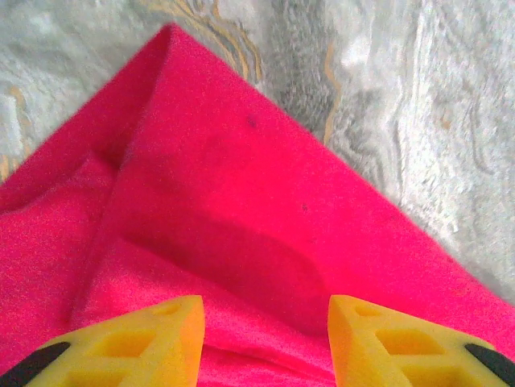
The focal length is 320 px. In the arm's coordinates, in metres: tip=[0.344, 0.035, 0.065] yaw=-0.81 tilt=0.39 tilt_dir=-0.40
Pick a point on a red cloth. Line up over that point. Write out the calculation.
Red cloth: pixel (179, 185)
Spot straight below the gripper: (230, 251)
Error right in the picture ≈ -0.018 m
Error up in the picture ≈ 0.031 m
Picture right, in the arm's axes = (cos(yaw), sin(yaw)) = (cos(-0.81), sin(-0.81)) = (0.689, -0.724)
Picture up, in the arm's axes = (-sin(yaw), cos(yaw)) = (0.724, 0.689)
Move = error right × picture right + error up × picture up = -0.018 × (0.689, -0.724) + 0.031 × (0.724, 0.689) = (0.010, 0.034) m
Goal = tip + move = (0.344, 0.035) + (0.010, 0.034) = (0.354, 0.069) m
Length of the move = √(0.010² + 0.034²) = 0.035 m
Lined up already (within 0.02 m)? 0.035 ≥ 0.02, so no
